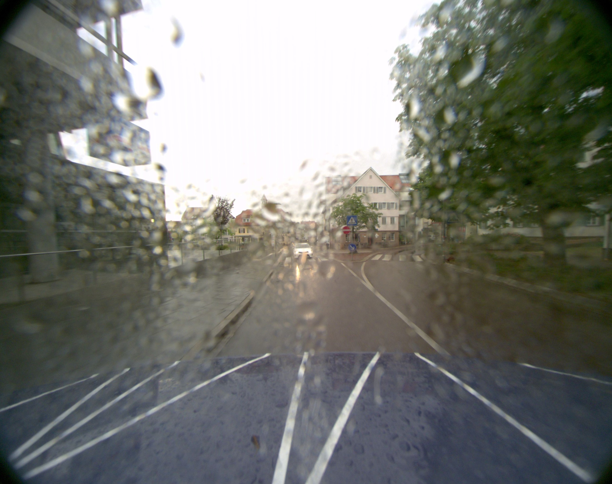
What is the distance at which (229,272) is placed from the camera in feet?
36.9

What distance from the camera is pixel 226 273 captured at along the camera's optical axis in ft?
36.3

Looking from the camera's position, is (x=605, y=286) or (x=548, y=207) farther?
(x=548, y=207)

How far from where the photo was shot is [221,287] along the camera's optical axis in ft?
25.3

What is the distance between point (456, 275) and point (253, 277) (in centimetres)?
906

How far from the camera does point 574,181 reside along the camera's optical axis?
615 centimetres

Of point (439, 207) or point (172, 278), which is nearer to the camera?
point (172, 278)

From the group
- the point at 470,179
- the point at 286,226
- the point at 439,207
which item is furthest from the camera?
the point at 286,226

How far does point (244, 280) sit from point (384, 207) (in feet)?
109

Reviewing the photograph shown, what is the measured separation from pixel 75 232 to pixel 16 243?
1.53 metres

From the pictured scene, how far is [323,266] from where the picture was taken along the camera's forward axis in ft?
44.6

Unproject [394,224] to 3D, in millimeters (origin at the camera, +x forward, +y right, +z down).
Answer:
(37254, 15139, -3506)

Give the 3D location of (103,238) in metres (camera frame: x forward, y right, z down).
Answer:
(8.70, -8.26, -0.23)

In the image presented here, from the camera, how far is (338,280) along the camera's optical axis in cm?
894

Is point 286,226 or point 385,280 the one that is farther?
point 286,226

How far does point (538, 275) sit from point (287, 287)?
28.3ft

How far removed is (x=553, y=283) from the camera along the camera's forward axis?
6.17 metres

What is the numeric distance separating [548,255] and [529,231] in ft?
58.1

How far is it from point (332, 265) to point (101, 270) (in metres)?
11.3

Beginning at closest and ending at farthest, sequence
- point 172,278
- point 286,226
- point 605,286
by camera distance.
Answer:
point 605,286, point 172,278, point 286,226

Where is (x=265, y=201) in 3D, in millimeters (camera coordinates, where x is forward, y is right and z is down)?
(73970, -14214, -14672)

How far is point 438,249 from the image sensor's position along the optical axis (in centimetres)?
1837

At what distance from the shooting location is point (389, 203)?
1445 inches
